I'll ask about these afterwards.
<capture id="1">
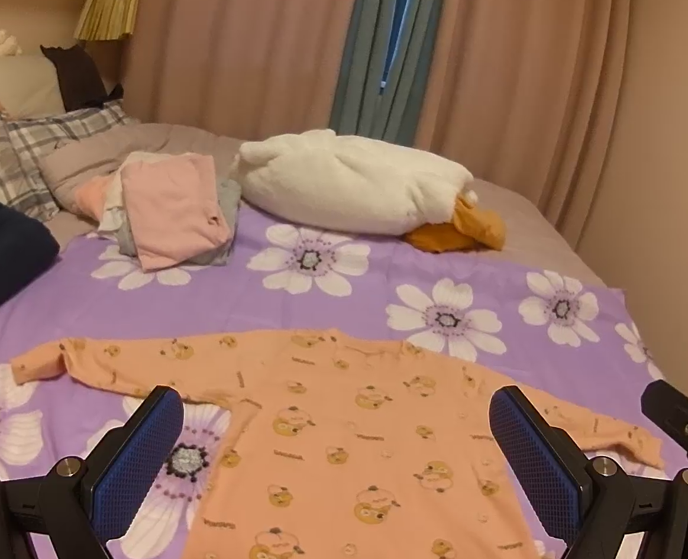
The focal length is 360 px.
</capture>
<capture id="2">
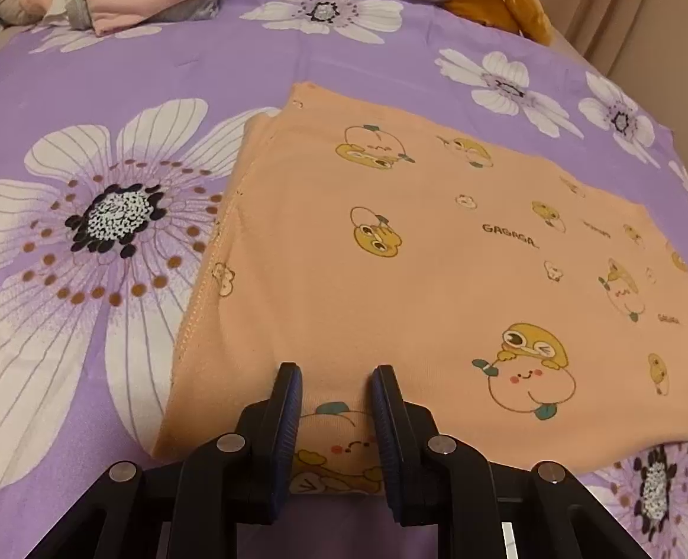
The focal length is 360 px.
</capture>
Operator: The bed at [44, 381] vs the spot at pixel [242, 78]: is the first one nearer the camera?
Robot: Yep.
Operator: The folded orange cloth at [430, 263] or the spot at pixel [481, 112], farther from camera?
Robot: Given the folded orange cloth at [430, 263] and the spot at pixel [481, 112], the farther one from the lens is the spot at pixel [481, 112].
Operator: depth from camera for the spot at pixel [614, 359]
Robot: From the lens, the spot at pixel [614, 359] is about 149 millimeters away.
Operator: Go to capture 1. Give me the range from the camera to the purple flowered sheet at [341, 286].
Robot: Measured from the camera, the purple flowered sheet at [341, 286] is 680 millimeters away.
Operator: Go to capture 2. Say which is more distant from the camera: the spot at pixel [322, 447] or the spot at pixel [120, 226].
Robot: Between the spot at pixel [322, 447] and the spot at pixel [120, 226], the one lying at greater depth is the spot at pixel [120, 226].
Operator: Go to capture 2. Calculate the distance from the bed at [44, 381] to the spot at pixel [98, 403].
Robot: distance from the bed at [44, 381] to the spot at pixel [98, 403] is roughly 24 millimeters
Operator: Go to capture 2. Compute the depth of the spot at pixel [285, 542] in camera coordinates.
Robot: The spot at pixel [285, 542] lies at roughly 84 millimeters from the camera.
